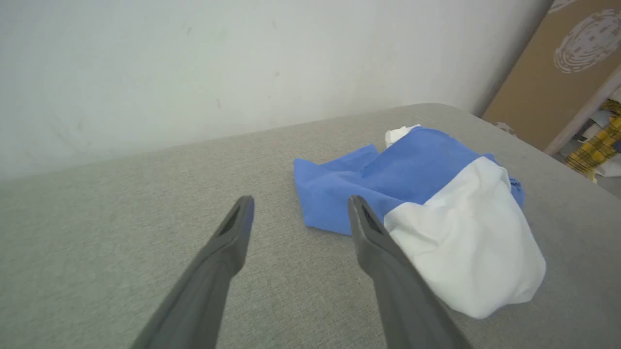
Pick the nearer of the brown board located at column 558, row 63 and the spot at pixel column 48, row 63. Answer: The spot at pixel column 48, row 63 is the nearer one.
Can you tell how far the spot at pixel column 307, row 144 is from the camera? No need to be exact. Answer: I'd say 380 mm.
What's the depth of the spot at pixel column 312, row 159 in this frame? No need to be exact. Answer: Somewhere near 342 mm.
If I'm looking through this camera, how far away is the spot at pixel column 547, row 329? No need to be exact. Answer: The camera is 197 mm from the spot at pixel column 547, row 329.
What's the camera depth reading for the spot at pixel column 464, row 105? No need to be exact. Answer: The camera is 853 mm from the spot at pixel column 464, row 105.
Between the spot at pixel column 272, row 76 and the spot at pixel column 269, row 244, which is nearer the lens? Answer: The spot at pixel column 269, row 244 is closer.
